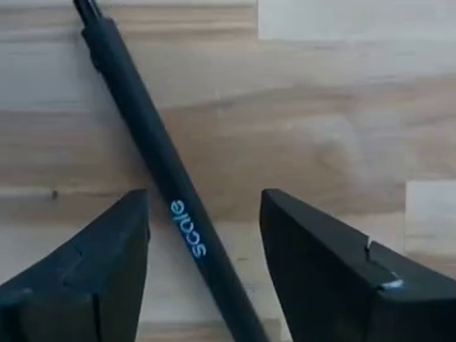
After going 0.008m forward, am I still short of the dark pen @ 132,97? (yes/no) Yes
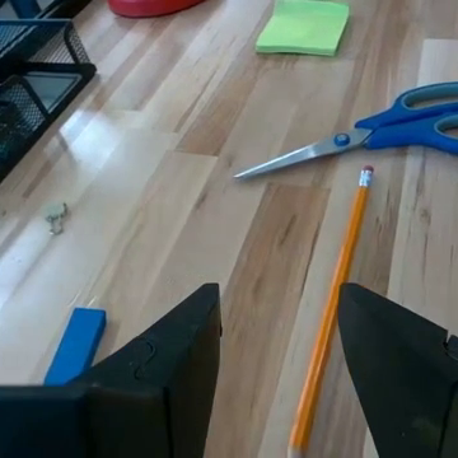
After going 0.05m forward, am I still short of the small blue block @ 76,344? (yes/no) Yes
